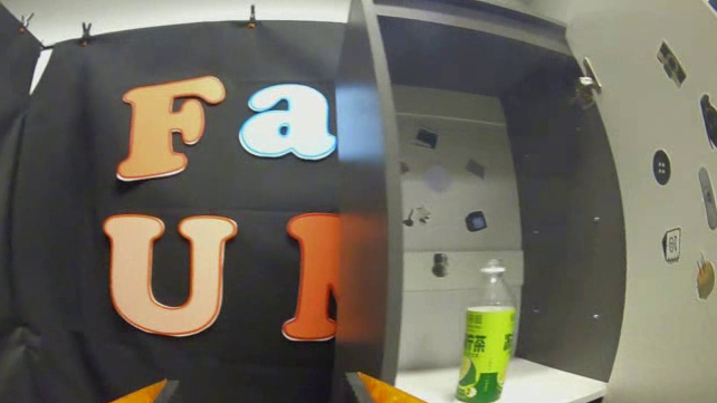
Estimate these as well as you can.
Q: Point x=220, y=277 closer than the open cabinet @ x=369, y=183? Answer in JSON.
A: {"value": false}
